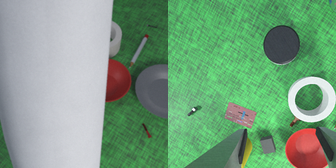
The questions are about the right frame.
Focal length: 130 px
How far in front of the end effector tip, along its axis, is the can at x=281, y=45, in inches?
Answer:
9.6 inches
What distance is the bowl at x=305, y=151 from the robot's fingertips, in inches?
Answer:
12.5 inches
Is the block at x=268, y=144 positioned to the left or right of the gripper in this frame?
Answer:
left
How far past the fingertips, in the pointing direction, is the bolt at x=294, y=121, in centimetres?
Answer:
21.6 centimetres
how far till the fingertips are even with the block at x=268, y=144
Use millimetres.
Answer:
204 millimetres
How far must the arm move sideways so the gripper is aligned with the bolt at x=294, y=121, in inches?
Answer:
right by 2.4 inches
